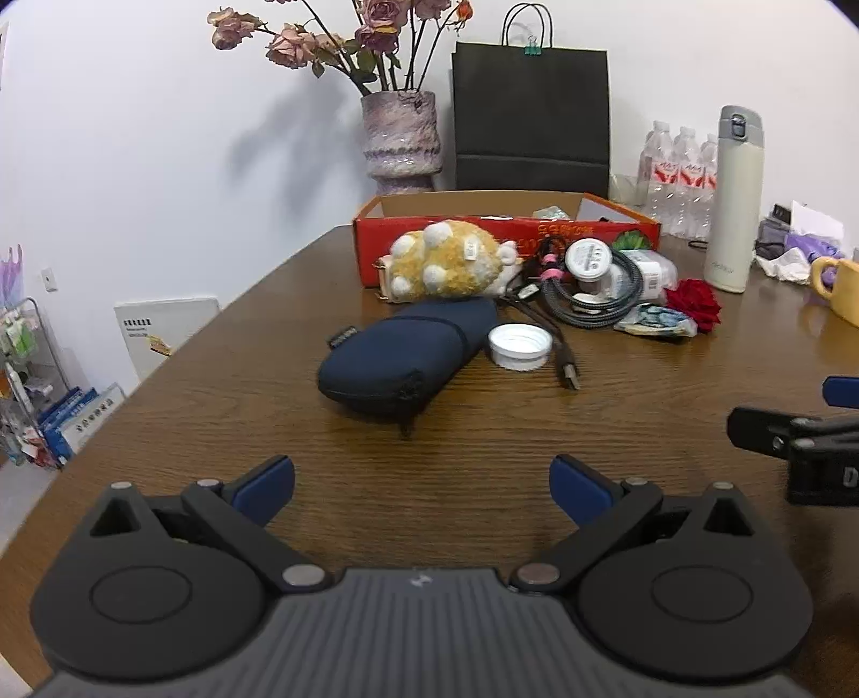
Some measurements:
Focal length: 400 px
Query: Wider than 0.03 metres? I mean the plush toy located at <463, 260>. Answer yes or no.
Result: Yes.
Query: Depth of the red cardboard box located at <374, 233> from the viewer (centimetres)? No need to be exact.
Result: 36
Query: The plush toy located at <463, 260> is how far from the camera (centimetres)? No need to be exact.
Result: 25
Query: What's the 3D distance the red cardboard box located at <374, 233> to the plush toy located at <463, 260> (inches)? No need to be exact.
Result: 5
